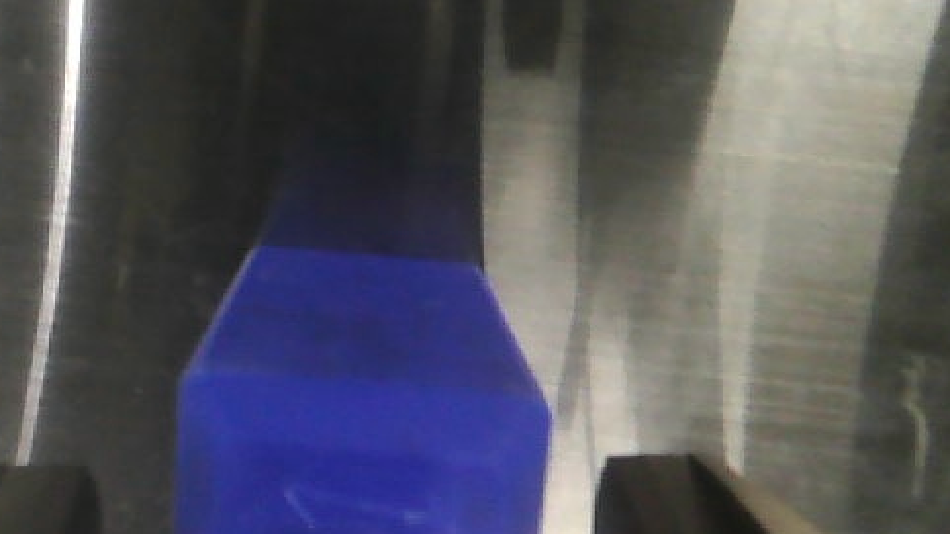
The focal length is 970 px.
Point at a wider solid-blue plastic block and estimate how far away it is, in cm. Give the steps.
Position in the image: (367, 419)
Edge pixels: (179, 482), (538, 513)
Apparent size = sqrt((538 - 179)^2 + (513 - 482)^2) = 360 px
Actual size: about 4.4 cm
Depth = focal length * actual size / apparent size = 970 * 4.4 / 360 = 11.9 cm
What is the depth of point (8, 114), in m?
0.18
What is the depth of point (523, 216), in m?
0.18
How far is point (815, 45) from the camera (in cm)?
17.5
